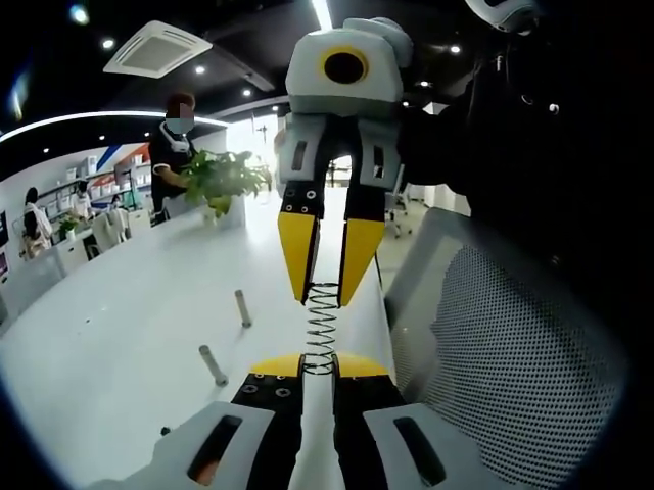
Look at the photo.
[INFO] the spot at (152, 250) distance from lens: 0.621 metres
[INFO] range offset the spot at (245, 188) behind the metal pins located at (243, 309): 0.496 metres
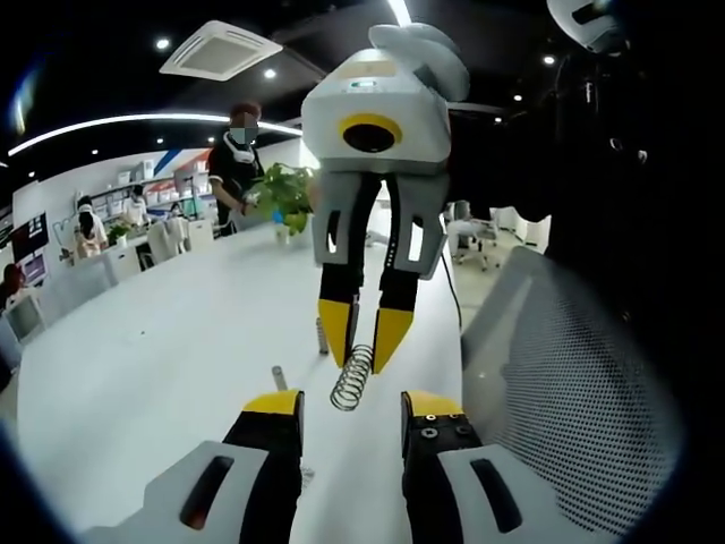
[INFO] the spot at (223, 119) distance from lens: 3.244 metres
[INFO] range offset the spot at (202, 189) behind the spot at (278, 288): 2.940 metres
